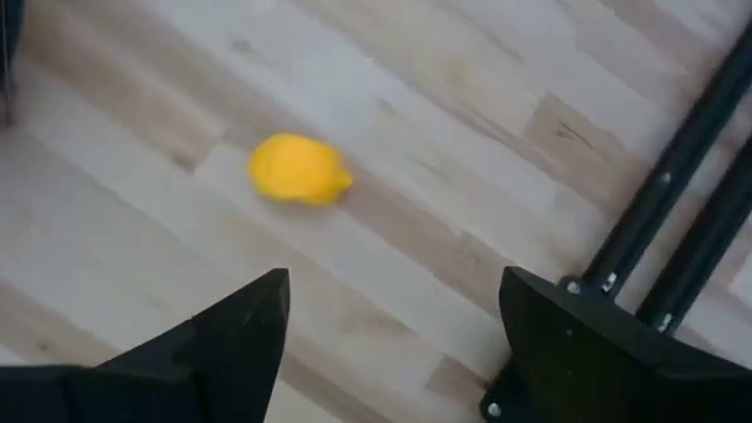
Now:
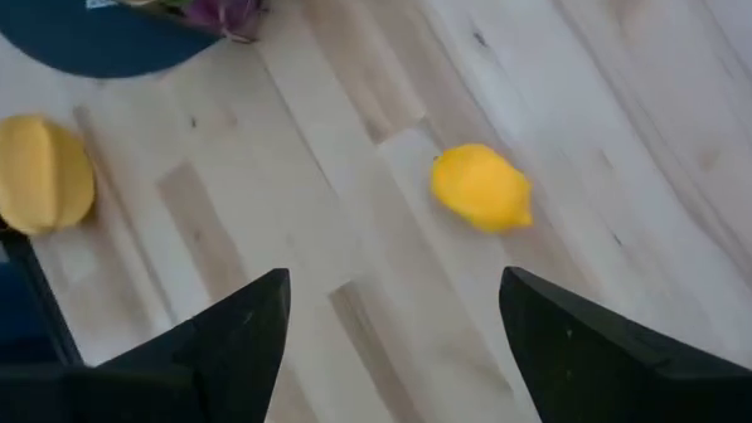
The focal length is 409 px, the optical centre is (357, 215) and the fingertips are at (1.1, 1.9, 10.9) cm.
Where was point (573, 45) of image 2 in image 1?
[324, 26]
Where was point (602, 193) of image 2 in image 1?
[399, 134]
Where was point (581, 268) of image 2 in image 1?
[421, 207]
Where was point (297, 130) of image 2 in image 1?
[104, 191]
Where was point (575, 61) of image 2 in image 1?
[330, 38]
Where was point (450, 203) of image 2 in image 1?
[278, 192]
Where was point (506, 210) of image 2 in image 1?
[328, 178]
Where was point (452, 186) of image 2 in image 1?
[274, 177]
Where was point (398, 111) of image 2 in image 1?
[199, 135]
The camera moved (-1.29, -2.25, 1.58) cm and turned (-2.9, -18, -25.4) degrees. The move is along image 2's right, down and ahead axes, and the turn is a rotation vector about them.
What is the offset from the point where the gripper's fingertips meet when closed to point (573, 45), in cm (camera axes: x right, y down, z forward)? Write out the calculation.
Match in image 1: (324, 26)
Lens distortion: small, but the shift is too small to rely on once the turn is undone
Depth by eye ≈ 27.6 cm
Right of the camera ≈ 14.8 cm
Down from the camera ≈ -11.6 cm
From the fingertips = (right, down, depth) - fingertips = (14.8, -11.6, 27.6) - (1.1, 1.9, 10.9) = (13.7, -13.5, 16.7) cm
Between the fingers? no
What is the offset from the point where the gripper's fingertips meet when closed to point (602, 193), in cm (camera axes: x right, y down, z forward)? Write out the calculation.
Match in image 1: (399, 134)
Lens distortion: small
Without the rotation = (399, 134) rotated by (2.9, 18, 25.4) degrees = (575, 163)
Disparity in y = 163 - 193 = -30 px
Pixels from centre = 163 - 215 = -52 px
Depth = (focal length * move down - pixels from centre * move ahead) / disparity = (409 * (-2.25) - (-52) * 1.58) / (-30) = (-920.25 - (-82.16)) / (-30) = -838.09 / (-30) = 27.9 cm
Right of the camera ≈ 16.9 cm
Down from the camera ≈ -1.5 cm
From the fingertips = (right, down, depth) - fingertips = (16.9, -1.5, 27.9) - (1.1, 1.9, 10.9) = (15.8, -3.4, 17.0) cm
Between the fingers? no
